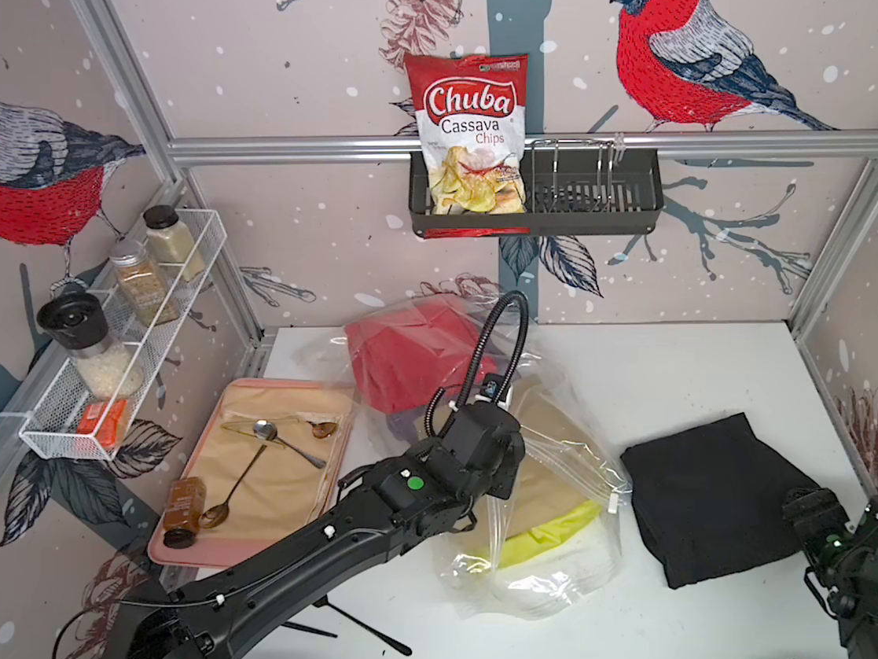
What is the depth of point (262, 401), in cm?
110.4
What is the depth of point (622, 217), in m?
0.941
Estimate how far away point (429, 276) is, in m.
1.202
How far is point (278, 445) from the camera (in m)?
1.042
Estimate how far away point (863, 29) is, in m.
0.846
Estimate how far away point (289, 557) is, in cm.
47.4
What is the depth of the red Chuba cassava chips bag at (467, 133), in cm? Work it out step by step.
Edges: (467, 53), (467, 213)
Physical size ~ 22.7 cm
Size in the image = 213 - 53 = 160 px
Focal length ~ 570 px
Distance = focal length * physical size / size in the image = 570 * 22.7 / 160 = 80.9 cm
